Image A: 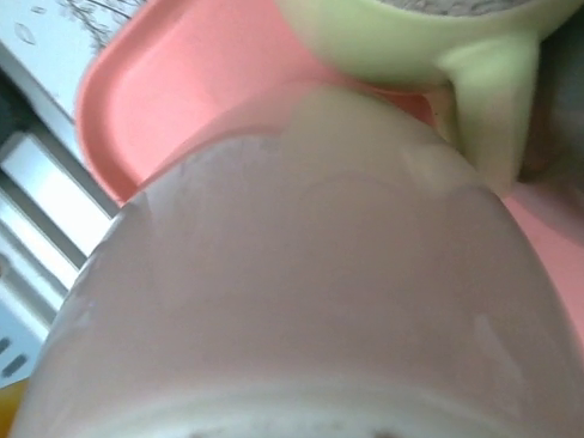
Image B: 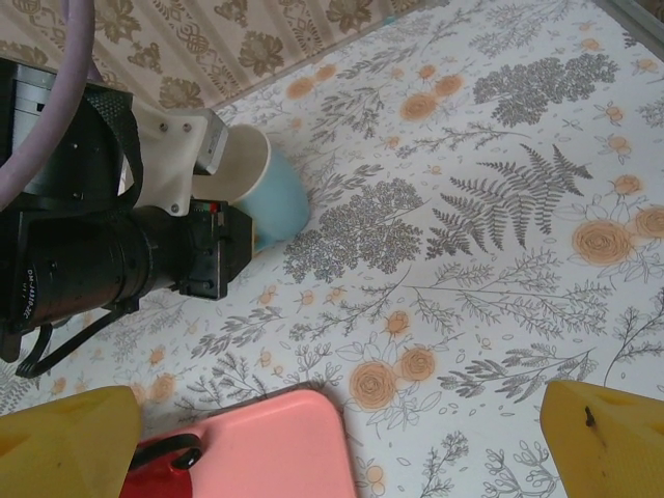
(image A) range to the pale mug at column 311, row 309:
0.05 m
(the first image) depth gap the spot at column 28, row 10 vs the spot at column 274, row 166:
0.11 m
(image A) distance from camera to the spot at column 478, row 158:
0.10 m
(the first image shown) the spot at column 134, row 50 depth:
0.17 m
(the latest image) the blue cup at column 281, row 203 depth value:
0.37 m
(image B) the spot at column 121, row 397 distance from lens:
0.09 m
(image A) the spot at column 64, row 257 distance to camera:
0.21 m
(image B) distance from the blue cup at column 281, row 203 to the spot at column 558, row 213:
0.24 m
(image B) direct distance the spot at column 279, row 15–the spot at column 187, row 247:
0.42 m
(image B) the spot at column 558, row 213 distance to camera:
0.34 m
